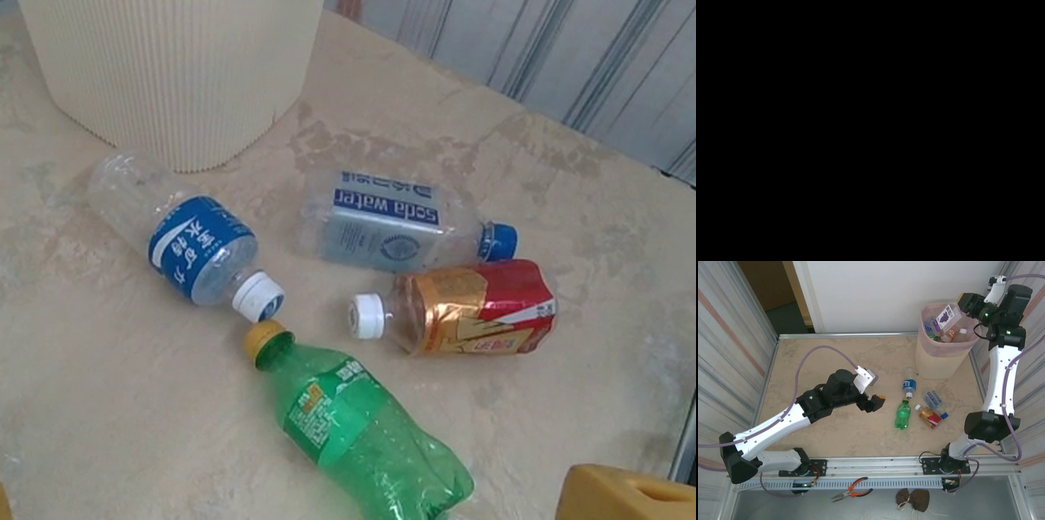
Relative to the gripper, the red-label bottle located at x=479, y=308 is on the right.
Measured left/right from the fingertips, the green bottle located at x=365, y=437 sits 4.8 cm to the right.
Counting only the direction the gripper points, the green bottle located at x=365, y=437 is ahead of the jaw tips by 18.6 cm.
